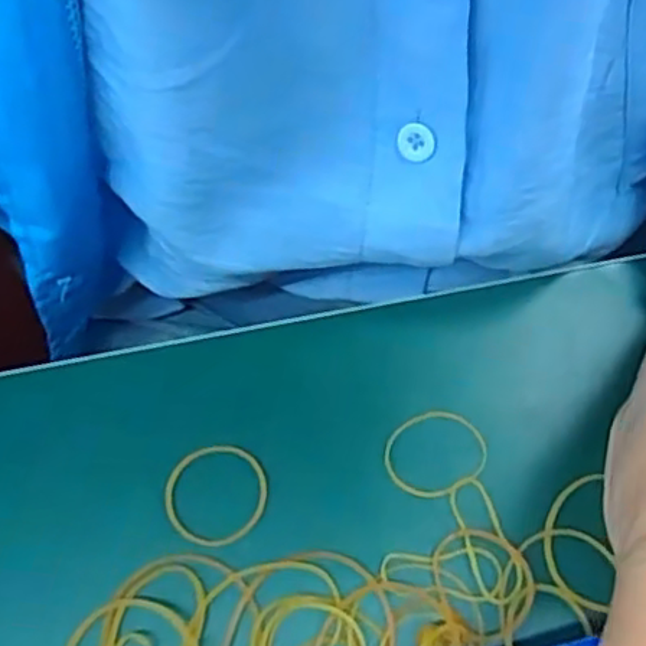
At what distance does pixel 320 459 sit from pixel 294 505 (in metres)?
0.019

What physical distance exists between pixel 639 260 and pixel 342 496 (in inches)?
5.77

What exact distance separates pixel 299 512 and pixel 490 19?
0.645 ft

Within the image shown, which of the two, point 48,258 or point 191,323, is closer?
point 48,258

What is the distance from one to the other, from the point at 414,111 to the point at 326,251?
57mm

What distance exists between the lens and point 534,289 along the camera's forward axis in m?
0.323

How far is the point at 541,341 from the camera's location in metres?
0.320

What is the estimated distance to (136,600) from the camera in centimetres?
28.6

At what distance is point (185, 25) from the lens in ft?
0.714

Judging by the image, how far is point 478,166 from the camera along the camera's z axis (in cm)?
24.5

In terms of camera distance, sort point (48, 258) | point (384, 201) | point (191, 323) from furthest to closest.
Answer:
point (191, 323) > point (48, 258) > point (384, 201)

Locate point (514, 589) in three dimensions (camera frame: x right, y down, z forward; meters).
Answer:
(0.064, 0.086, 0.274)

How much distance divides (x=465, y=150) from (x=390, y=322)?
0.109 metres

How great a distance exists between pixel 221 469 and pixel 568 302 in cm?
14.5

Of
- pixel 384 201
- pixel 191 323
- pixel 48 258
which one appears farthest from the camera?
pixel 191 323

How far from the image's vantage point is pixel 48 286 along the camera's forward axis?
1.113ft

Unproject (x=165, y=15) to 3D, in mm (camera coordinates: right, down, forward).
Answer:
(-41, -82, 215)

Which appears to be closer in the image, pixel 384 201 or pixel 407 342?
pixel 384 201

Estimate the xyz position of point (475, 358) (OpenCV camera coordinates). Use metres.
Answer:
(0.062, 0.013, 0.329)

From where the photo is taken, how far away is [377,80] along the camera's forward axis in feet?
0.798

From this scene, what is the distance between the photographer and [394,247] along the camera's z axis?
27.0cm

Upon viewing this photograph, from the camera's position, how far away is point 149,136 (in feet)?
0.833
